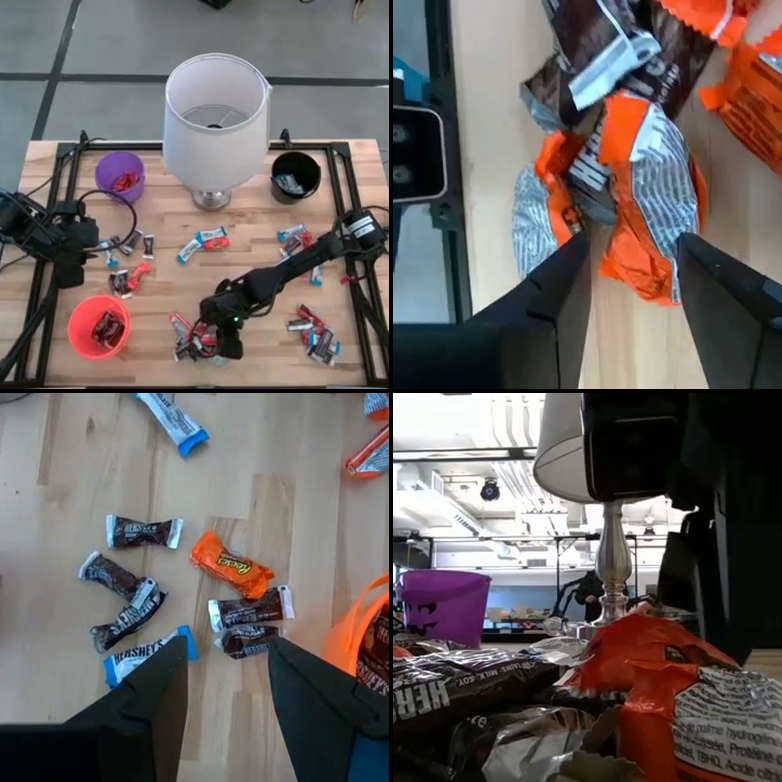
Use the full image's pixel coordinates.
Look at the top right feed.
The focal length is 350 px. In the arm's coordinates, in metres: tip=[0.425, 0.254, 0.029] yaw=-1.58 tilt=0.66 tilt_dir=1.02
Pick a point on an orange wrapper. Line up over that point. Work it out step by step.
Orange wrapper: at (643, 204)
Where the gripper would land: (643, 251)
Error right in the picture: about 0.002 m
Error up in the picture: about 0.015 m
Picture right, in the arm's axes = (cos(yaw), sin(yaw)) = (cos(-1.58), sin(-1.58)) = (-0.009, -1.000)
Picture up, in the arm's axes = (-sin(yaw), cos(yaw)) = (1.000, -0.009)
Move = error right * picture right + error up * picture up = 0.002 * (-0.009, -1.000) + 0.015 * (1.000, -0.009) = (0.015, -0.002) m
New position = tip + move = (0.425, 0.254) + (0.015, -0.002) = (0.440, 0.252) m
Distance to move = sqrt(0.015^2 + (-0.002)^2) = 0.015 m
Lined up before moving (within 0.02 m)? 0.015 < 0.02, so yes
